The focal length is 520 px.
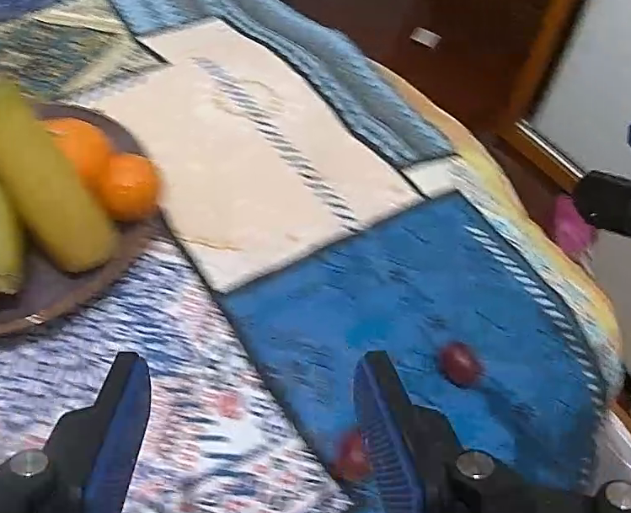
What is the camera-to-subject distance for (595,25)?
1.042 meters

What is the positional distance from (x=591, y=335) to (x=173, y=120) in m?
0.345

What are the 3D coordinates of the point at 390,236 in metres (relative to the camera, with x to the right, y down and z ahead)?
(0.049, -0.013, 0.334)

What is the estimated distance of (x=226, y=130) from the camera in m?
0.361

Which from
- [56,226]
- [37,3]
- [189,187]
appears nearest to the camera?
[56,226]

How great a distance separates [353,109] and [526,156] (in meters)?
1.141

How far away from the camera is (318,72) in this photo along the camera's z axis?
1.415 ft

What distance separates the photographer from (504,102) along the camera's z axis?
5.379 feet

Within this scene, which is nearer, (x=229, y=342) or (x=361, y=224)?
(x=229, y=342)

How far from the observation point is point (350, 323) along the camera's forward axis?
289 millimetres

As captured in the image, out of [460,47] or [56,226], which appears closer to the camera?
[56,226]

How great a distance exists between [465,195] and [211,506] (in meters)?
0.285

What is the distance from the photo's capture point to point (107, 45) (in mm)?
435

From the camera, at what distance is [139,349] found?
0.810 ft

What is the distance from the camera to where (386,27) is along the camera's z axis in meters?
1.810

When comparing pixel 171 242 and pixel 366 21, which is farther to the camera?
pixel 366 21

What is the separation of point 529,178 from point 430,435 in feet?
4.619

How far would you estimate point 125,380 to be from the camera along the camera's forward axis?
10.2 centimetres

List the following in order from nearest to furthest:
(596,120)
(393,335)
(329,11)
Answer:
(393,335) < (596,120) < (329,11)

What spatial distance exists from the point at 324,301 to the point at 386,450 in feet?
0.667

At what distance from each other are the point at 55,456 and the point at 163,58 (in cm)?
40.7

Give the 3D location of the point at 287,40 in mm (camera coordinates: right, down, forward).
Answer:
(-23, -207, 466)

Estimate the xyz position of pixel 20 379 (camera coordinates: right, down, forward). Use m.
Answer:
(-0.145, 0.064, 0.223)
